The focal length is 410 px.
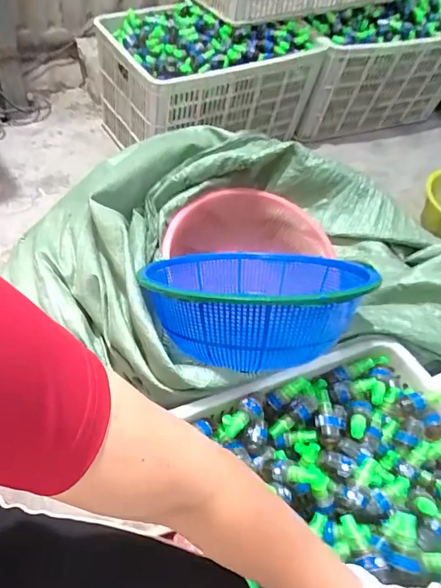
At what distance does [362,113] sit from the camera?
5.150 ft

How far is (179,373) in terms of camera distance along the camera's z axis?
1.769 feet

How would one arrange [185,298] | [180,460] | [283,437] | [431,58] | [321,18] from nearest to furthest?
[180,460] < [185,298] < [283,437] < [321,18] < [431,58]

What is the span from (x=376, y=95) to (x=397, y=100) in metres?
0.13

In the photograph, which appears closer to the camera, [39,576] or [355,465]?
[39,576]

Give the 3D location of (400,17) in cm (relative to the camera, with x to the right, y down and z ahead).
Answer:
(49.0, -78.5, 141.7)

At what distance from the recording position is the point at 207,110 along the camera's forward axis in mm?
1247

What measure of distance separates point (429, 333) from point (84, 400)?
0.67 m

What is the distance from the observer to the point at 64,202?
0.85 metres

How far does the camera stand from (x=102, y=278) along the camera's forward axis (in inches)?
25.71

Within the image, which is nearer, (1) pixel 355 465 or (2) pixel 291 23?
(1) pixel 355 465

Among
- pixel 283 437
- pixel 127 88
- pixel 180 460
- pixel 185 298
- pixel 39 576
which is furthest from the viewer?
pixel 127 88

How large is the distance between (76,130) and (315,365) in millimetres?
1265

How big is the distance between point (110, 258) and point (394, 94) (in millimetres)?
1296

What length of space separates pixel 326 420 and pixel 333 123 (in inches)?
47.99

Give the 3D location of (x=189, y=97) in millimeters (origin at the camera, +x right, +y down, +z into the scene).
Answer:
(-104, -514, 1171)

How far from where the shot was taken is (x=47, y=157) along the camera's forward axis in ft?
4.30

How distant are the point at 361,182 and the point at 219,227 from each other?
1.008ft

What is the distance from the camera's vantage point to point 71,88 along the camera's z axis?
151.1 cm

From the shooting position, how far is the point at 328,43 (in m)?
1.35

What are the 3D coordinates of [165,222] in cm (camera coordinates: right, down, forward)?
(-12.4, -13.8, 84.8)

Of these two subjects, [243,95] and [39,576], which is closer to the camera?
[39,576]

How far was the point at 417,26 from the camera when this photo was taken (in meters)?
1.43
